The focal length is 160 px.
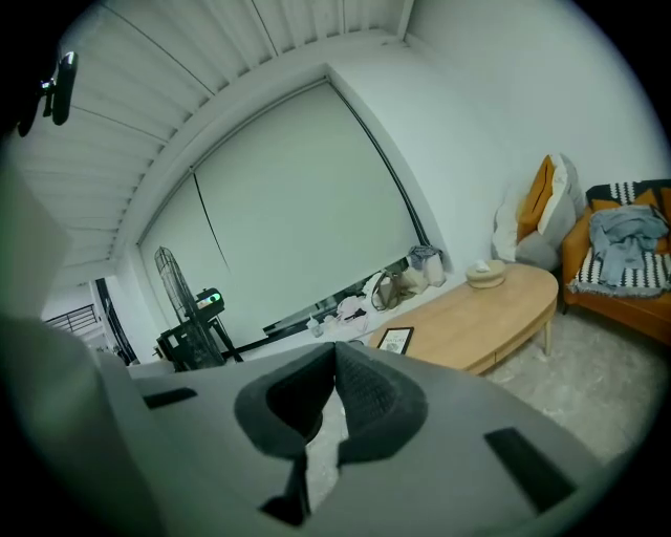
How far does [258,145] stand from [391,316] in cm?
186.5

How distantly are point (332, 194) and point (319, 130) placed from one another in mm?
620

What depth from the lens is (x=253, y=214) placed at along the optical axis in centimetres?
126.2

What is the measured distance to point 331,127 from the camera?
44.15 inches

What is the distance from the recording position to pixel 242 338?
1.480 m

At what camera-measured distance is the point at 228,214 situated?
1274mm

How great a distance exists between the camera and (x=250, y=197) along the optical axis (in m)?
1.239

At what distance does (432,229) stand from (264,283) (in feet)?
4.836

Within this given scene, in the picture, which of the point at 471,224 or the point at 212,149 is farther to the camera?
the point at 212,149

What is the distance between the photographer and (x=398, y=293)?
1.074 metres

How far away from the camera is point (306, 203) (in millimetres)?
1237

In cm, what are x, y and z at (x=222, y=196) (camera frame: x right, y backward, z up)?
(-107.9, -125.0, 66.4)

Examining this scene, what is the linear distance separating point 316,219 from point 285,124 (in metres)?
0.970

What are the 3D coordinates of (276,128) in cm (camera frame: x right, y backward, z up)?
(-54.5, -112.5, 126.3)

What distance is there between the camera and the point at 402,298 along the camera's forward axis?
115.5 cm

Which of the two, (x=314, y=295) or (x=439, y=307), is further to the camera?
(x=314, y=295)

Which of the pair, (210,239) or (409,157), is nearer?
(409,157)

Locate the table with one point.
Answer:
[493,309]
